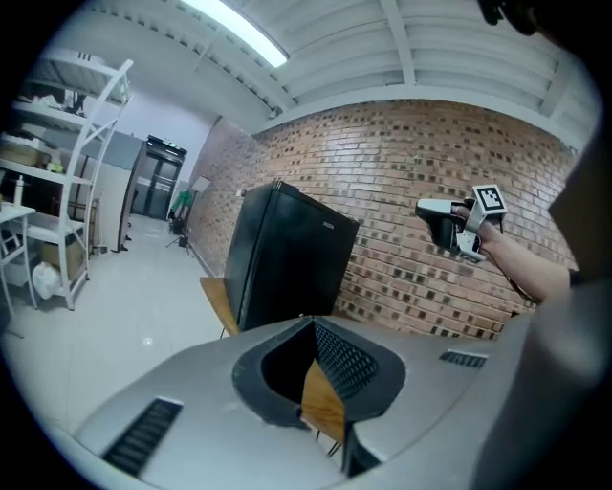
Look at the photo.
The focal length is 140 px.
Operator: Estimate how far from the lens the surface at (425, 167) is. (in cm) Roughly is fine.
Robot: The camera is 73 cm from the surface at (425, 167).
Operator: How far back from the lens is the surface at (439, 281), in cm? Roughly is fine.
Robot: The depth is 62 cm.
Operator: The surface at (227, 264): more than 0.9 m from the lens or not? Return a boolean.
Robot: false
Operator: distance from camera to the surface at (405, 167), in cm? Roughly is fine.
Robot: Around 80 cm.
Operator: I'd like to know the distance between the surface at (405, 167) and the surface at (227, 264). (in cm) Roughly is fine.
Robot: 122 cm
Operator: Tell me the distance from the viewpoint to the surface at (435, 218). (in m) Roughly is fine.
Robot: Around 0.26 m.
